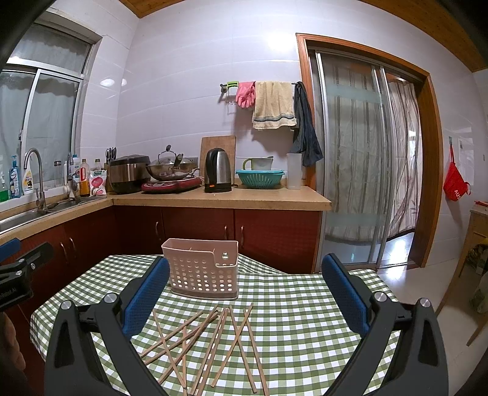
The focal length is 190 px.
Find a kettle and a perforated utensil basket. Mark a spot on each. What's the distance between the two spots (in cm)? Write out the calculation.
Kettle: at (217, 165), depth ≈ 93.2 cm
Perforated utensil basket: at (204, 267), depth ≈ 41.8 cm
Difference across the image ≈ 35.3 cm
Depth difference = 93.2 - 41.8 = 51.4 cm
Straight-line distance = sqrt(difference across the image^2 + depth difference^2) = sqrt(35.3^2 + 51.4^2) = 62.4 cm
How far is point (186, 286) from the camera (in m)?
0.44
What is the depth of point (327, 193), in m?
1.38
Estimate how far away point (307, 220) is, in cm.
76.9
